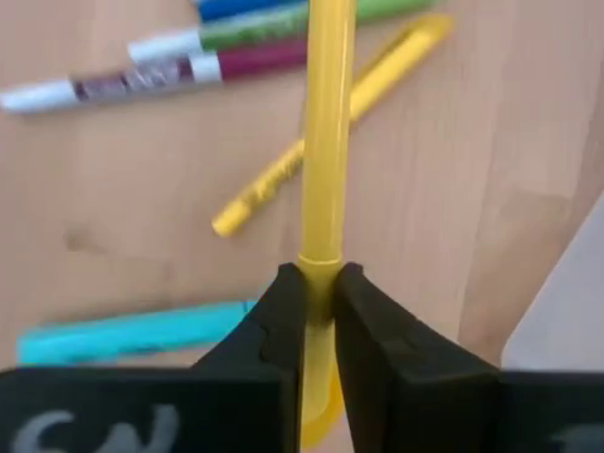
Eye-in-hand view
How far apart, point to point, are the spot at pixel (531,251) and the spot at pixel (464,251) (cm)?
3.5 centimetres

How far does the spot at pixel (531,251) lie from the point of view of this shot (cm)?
20.7 centimetres

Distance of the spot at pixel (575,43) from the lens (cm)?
20.4 centimetres

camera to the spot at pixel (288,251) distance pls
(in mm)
186 millimetres

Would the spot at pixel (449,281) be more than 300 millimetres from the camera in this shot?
no

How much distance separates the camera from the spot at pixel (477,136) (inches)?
7.8 inches

